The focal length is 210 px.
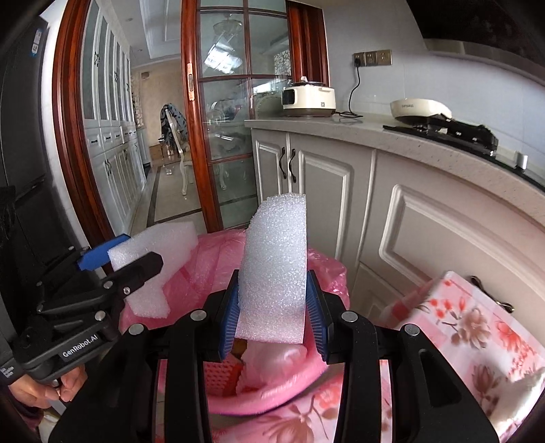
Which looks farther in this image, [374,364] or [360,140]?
[360,140]

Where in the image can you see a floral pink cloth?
(477, 334)

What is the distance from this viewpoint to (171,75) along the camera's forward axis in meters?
3.690

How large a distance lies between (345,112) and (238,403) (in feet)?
4.089

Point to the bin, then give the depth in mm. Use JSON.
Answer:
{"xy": [327, 273], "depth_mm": 208}

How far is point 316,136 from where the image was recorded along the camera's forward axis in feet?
1.905

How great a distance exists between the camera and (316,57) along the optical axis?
3.368 feet

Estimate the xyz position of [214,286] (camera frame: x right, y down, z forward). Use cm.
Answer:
(-8.9, 9.0, 29.4)

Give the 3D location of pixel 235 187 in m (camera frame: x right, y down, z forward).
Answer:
(-0.249, -0.244, 1.331)

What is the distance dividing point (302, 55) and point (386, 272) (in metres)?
1.346

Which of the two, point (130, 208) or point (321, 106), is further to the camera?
point (130, 208)

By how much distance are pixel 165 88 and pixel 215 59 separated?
14.554 ft

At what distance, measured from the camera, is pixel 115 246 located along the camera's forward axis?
0.158 meters

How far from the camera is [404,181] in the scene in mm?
373

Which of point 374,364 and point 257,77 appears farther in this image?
point 257,77

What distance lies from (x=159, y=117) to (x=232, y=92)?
176.71 inches

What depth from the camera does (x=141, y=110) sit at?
3.657m

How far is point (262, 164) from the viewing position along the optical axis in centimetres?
101.2

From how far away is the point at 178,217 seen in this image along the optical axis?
1.881 metres
